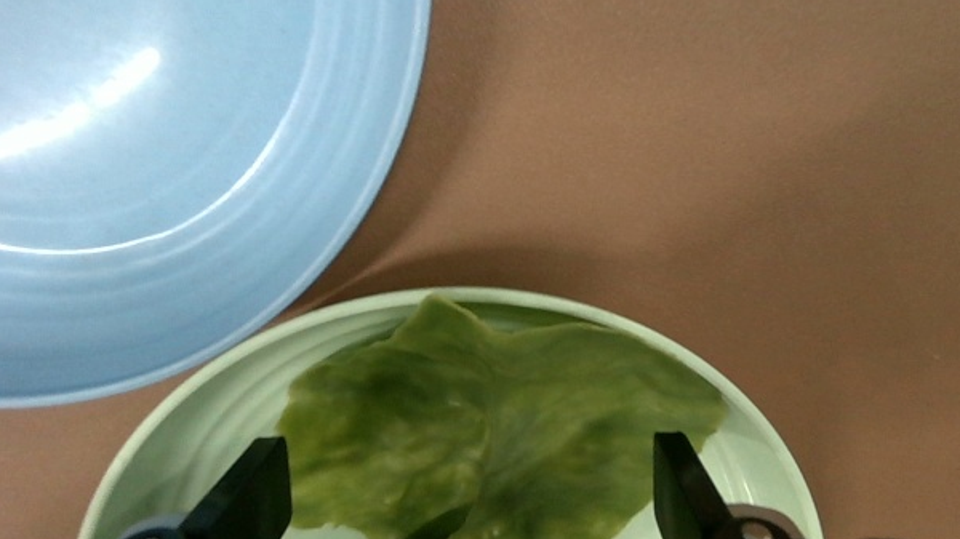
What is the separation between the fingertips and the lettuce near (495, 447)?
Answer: The Euclidean distance from the gripper fingertips to the lettuce near (495, 447) is 0.8 cm.
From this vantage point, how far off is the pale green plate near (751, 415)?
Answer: The camera is separated from the pale green plate near (751, 415) by 15.2 cm.
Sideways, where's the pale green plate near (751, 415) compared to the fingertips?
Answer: With respect to the gripper tips, the lateral displacement of the pale green plate near (751, 415) is 6.9 cm right.
